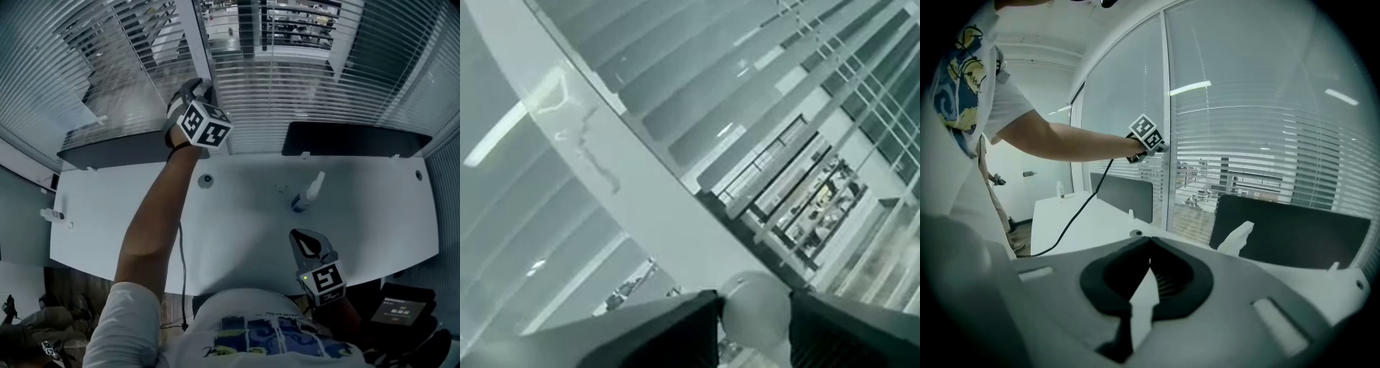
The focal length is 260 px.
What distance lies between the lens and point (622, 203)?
0.380ft

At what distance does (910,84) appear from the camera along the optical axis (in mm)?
166

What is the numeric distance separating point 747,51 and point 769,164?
0.274 ft

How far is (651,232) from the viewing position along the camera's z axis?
0.12 m

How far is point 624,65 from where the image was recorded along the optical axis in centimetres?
16.7

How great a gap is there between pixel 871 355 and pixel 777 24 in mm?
210

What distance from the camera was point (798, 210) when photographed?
155mm

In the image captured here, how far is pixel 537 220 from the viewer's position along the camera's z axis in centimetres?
15.2

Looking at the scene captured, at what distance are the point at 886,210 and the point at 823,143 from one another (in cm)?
7.1

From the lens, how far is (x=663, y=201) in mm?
114

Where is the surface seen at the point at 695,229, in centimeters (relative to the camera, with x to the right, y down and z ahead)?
(0.2, 2.0, 11.3)

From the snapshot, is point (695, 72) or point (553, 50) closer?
point (553, 50)

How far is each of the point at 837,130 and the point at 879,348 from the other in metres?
0.15

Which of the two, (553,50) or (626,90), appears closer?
(553,50)

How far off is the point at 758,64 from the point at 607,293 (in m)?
0.18

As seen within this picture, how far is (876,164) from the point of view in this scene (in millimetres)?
157

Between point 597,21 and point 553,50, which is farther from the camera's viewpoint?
point 597,21

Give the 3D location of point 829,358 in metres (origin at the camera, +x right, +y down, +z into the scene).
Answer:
(0.039, 0.055, 0.062)

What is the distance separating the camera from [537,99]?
0.401 ft

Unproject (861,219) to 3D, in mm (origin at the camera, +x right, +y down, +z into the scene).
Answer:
(117, 26, 152)

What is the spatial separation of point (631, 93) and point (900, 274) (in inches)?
9.16
